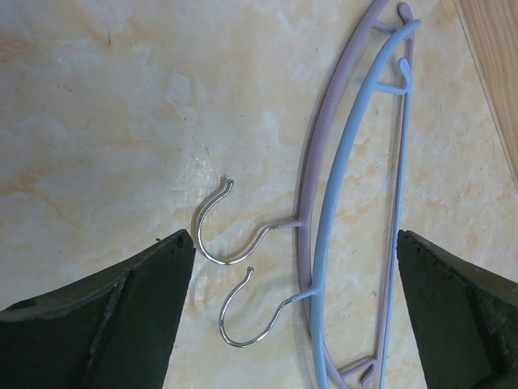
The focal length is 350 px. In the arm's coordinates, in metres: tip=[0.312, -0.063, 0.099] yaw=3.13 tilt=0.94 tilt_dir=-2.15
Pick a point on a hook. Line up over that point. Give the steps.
Hook: pixel (221, 196)
Where the gripper would land: (211, 211)
Error right in the picture ≈ 0.007 m
Error up in the picture ≈ 0.009 m
Picture right, in the arm's axes = (cos(yaw), sin(yaw)) = (cos(3.13), sin(3.13)) = (-1.000, 0.012)
Picture up, in the arm's axes = (-sin(yaw), cos(yaw)) = (-0.012, -1.000)
Move = error right × picture right + error up × picture up = 0.007 × (-1.000, 0.012) + 0.009 × (-0.012, -1.000) = (-0.007, -0.009) m
New position = tip + move = (0.312, -0.063) + (-0.007, -0.009) = (0.305, -0.072) m
Length of the move = √((-0.007)² + (-0.009)²) = 0.011 m
Lined up before the move (within 0.02 m)? 0.011 < 0.02, so yes
